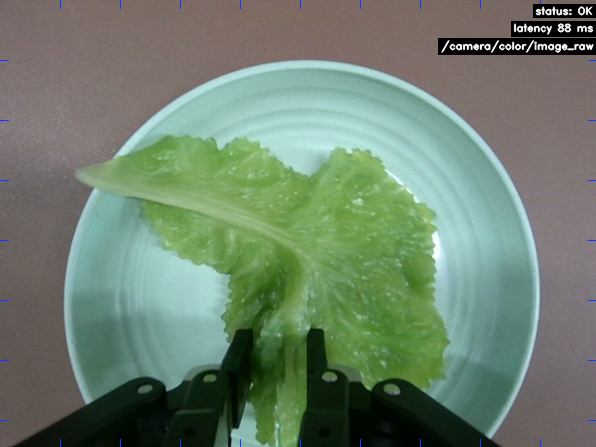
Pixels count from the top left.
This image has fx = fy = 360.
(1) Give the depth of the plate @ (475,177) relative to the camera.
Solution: 16.0cm, roughly.
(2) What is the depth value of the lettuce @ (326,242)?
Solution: About 15.3cm.
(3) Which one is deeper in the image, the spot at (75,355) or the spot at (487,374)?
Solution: The spot at (487,374) is the farther one.
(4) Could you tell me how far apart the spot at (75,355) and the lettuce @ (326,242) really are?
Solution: That's roughly 10.9cm.
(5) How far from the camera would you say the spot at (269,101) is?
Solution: 15.6cm from the camera.
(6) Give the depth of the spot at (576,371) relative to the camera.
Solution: Roughly 19.0cm from the viewpoint.
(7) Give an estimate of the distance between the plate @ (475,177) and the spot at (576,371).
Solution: Estimated: 12.4cm.
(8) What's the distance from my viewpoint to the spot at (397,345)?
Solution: Roughly 15.4cm.
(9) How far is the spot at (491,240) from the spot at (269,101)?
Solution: Around 11.9cm.
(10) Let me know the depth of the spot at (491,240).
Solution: The spot at (491,240) sits about 16.6cm away.
